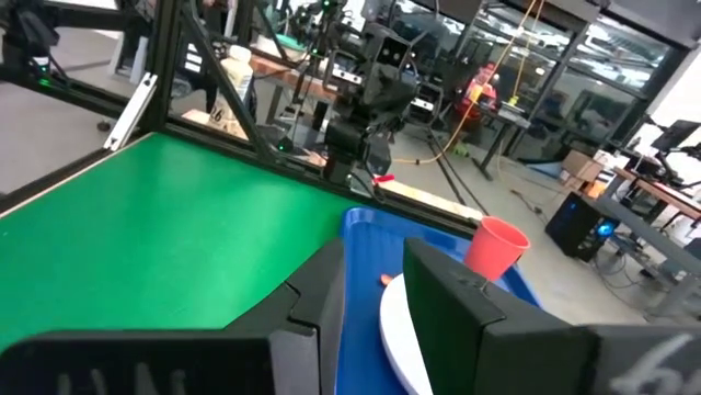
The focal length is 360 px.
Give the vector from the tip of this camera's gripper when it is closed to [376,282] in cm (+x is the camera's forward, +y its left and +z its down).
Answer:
(40.1, -2.9, 10.7)

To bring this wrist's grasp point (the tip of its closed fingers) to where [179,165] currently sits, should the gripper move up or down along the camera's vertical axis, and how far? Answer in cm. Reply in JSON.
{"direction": "up", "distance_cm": 6.9}

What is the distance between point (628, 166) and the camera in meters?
3.440

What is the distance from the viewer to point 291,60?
1724 millimetres

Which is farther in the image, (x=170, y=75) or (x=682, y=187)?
(x=682, y=187)

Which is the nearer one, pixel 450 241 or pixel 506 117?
pixel 450 241

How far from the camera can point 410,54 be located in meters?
0.477

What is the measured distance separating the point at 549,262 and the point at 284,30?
269.2 cm

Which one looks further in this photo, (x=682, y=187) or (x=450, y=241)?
(x=682, y=187)

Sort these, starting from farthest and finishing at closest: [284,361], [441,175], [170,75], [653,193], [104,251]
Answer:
[441,175]
[653,193]
[170,75]
[104,251]
[284,361]

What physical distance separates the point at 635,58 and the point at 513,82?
4.862ft

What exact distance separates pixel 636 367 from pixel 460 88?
4461 millimetres

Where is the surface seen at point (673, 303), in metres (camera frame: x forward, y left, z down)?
(2.608, -2.411, 0.803)

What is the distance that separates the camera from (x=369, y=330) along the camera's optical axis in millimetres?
421

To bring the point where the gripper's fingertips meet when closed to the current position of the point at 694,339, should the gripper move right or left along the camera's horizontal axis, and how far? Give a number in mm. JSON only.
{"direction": "right", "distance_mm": 24}

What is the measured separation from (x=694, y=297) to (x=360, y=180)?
343.3cm

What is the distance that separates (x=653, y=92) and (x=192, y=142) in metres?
5.792

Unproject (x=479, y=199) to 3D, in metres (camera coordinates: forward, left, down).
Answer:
(3.638, -1.342, 0.041)

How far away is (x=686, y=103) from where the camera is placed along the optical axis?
414.7cm

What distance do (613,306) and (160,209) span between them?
324.2 cm

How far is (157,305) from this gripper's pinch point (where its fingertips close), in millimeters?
338

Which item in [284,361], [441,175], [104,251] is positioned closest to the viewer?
[284,361]

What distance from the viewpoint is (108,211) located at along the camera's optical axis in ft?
1.484

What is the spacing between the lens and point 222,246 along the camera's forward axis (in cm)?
47.0

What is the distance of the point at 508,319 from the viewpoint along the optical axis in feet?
0.197

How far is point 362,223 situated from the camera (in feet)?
2.098

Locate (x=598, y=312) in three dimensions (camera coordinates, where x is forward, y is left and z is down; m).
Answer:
(2.510, -1.789, 0.836)
